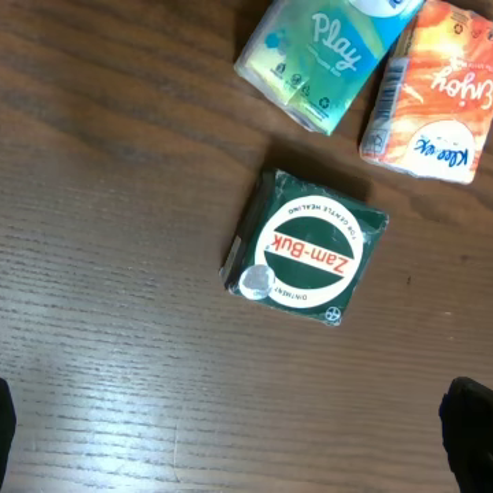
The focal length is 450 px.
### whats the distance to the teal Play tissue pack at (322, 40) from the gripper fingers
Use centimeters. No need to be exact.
15 cm.

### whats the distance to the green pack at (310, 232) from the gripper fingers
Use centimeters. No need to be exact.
12 cm.

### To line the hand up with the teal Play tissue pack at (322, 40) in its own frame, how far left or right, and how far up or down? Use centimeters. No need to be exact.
Right 4 cm, up 7 cm.

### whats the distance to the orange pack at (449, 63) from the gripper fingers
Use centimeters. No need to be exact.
19 cm.

